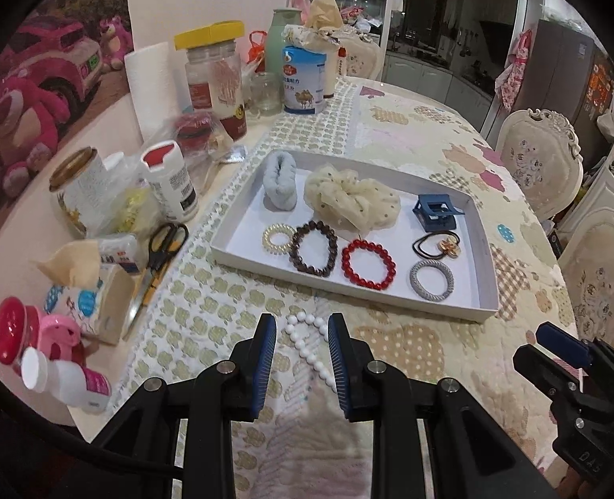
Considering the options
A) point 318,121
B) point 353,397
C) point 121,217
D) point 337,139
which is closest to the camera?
point 353,397

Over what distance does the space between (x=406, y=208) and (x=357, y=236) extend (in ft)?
0.338

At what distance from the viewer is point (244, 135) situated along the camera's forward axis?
18.46 inches

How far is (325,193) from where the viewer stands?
283mm

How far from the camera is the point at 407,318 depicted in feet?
0.792

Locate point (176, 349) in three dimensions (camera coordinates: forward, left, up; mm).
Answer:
(210, 134, -101)

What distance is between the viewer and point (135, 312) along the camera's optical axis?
229 mm

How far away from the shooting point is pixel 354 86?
2.336ft

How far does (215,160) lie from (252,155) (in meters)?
0.071

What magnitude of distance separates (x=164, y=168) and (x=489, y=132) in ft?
7.986

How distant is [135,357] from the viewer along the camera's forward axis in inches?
7.72

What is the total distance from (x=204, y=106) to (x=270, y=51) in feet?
1.058

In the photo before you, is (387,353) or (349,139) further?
(349,139)

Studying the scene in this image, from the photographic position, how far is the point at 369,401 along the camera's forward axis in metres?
0.065

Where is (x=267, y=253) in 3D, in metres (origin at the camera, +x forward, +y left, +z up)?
(0.281, 0.045, -0.005)

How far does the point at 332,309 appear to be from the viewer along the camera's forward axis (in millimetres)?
246

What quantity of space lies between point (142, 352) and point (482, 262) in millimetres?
430

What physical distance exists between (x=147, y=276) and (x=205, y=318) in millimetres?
100

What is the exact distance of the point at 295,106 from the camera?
0.515 meters

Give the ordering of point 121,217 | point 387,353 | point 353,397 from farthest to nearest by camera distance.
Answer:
point 121,217 > point 387,353 > point 353,397

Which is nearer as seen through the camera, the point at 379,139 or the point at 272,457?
the point at 272,457

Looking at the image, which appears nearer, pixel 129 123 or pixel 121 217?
pixel 121 217

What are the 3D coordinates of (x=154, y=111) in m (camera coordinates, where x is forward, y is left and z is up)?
(0.310, 0.258, 0.239)
